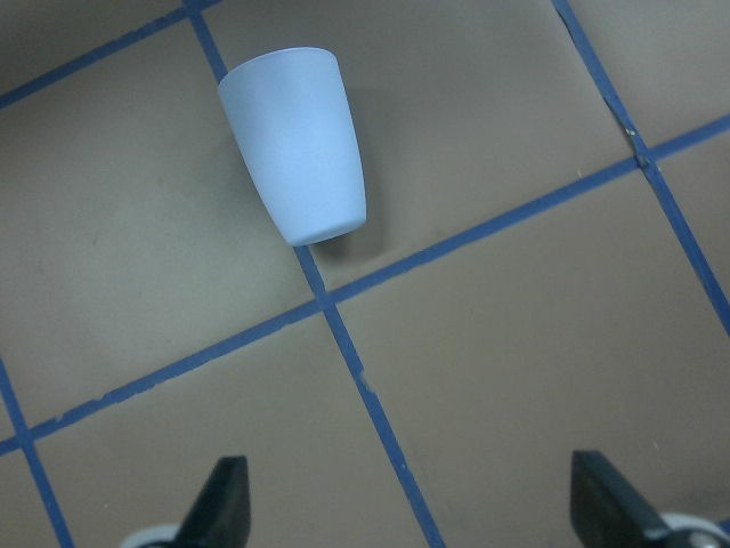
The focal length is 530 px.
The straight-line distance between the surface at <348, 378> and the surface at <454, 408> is 7.4 cm.
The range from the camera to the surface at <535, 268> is 35.8 cm.
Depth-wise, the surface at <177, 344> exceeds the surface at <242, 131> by 5.1 cm.
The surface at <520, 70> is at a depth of 36.9 cm.
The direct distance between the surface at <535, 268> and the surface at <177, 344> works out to 25.2 cm.
